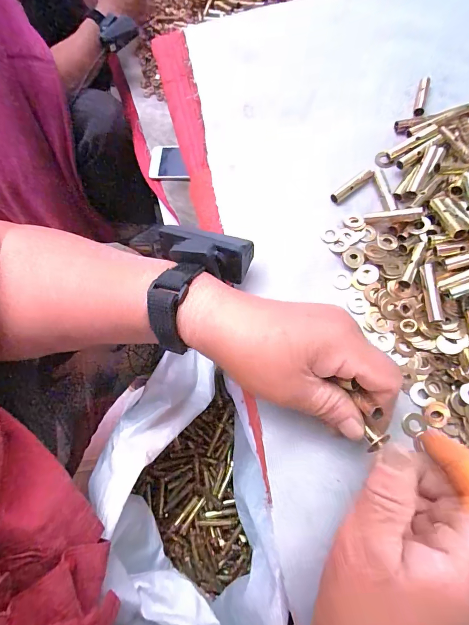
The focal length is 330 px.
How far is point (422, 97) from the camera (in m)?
0.321
